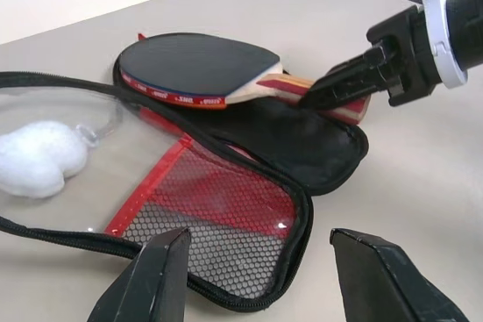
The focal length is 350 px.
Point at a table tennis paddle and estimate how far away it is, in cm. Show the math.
Location: (220, 79)
Edge pixels: (118, 58), (309, 87)
Apparent size = sqrt((309 - 118)^2 + (87 - 58)^2) = 193 px
Actual size: about 17.7 cm
Distance = focal length * actual size / apparent size = 350 * 17.7 / 193 = 32.1 cm
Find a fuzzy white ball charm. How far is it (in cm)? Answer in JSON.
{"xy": [29, 161], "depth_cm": 20.5}
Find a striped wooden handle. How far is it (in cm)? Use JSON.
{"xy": [290, 88], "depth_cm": 30.5}
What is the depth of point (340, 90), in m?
0.28
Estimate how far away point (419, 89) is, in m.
0.25
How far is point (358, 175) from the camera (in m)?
0.29
